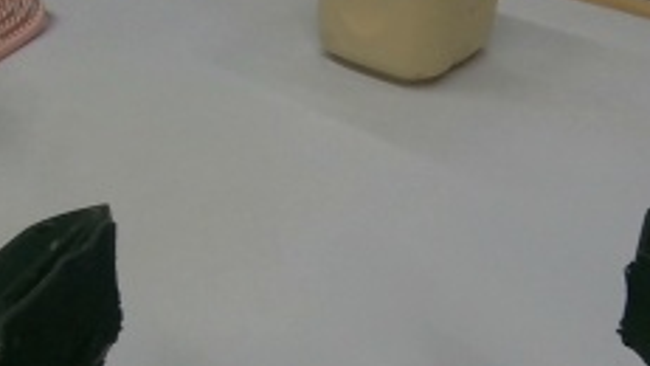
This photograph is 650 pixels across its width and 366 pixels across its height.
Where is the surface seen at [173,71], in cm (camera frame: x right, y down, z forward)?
(-8.6, -6.3, 34.6)

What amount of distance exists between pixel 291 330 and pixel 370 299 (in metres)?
0.03

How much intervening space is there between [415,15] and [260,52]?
10.5 centimetres

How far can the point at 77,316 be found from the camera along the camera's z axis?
0.08 metres

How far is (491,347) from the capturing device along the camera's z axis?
0.19m

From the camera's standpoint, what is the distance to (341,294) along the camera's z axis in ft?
0.69

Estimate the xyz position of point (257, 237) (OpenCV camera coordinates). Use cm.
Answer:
(-2.6, 2.1, 23.3)

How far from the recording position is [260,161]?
273 millimetres

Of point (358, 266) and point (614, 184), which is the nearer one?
point (358, 266)

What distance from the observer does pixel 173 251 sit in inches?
8.90

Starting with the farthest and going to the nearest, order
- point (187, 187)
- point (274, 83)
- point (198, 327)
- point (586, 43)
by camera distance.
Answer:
point (586, 43)
point (274, 83)
point (187, 187)
point (198, 327)

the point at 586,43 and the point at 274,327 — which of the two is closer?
the point at 274,327

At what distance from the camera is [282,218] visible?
0.795 ft

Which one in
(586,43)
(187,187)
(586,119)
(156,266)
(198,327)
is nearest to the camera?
(198,327)

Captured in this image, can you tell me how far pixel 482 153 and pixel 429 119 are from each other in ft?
0.12

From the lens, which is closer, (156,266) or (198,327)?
(198,327)

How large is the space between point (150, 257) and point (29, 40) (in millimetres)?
229

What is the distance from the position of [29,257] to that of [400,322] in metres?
0.14

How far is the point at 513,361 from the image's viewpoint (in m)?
0.19

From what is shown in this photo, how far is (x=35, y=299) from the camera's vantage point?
69 millimetres

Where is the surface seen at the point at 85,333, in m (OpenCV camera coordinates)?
(-0.032, 0.020, 0.081)

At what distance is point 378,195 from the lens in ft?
0.83

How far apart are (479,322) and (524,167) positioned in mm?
96
